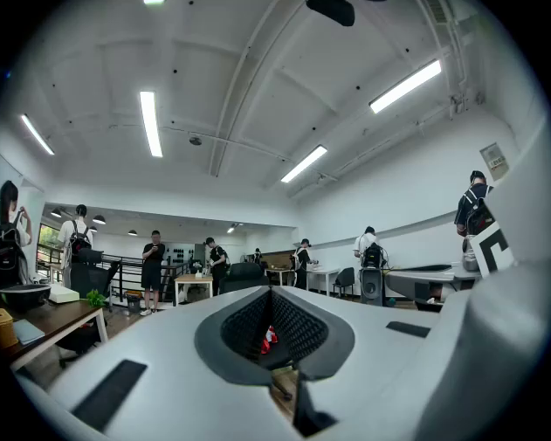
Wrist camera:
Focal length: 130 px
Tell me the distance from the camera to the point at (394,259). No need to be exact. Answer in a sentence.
The image puts the point at (394,259) at a depth of 2.1 m.
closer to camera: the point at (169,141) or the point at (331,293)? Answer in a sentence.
Between the point at (169,141) and the point at (331,293), the lens is nearest to the point at (169,141).
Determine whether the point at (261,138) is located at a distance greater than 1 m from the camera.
Yes.
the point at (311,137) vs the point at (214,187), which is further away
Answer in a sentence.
Between the point at (311,137) and the point at (214,187), the greater distance from the camera belongs to the point at (214,187).
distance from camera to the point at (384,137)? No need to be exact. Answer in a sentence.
The camera is separated from the point at (384,137) by 1.9 m.
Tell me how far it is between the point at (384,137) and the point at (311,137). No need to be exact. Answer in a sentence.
Between the point at (384,137) and the point at (311,137), the distance is 1.5 m.
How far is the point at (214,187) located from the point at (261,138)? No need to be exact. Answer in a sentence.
A straight line from the point at (214,187) to the point at (261,138) would be 1.8 m long.
